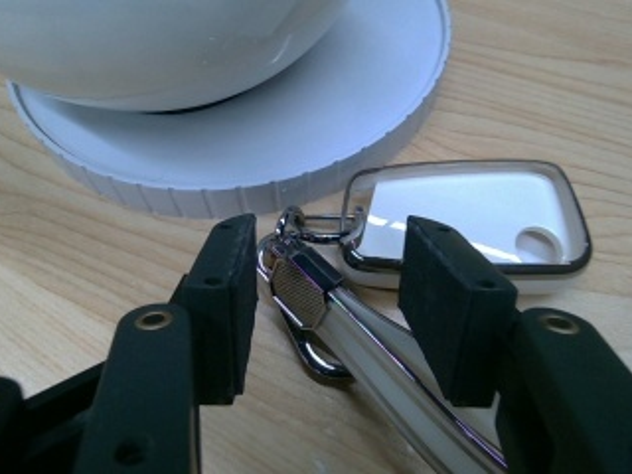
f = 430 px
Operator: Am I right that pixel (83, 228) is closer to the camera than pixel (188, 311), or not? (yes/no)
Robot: No
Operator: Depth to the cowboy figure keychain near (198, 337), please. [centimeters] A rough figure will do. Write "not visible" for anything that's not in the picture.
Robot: not visible
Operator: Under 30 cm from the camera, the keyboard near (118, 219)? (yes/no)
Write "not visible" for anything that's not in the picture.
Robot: not visible
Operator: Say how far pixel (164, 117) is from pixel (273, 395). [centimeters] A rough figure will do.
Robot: About 9 cm
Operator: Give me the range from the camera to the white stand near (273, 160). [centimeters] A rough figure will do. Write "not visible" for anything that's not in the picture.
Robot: About 13 cm
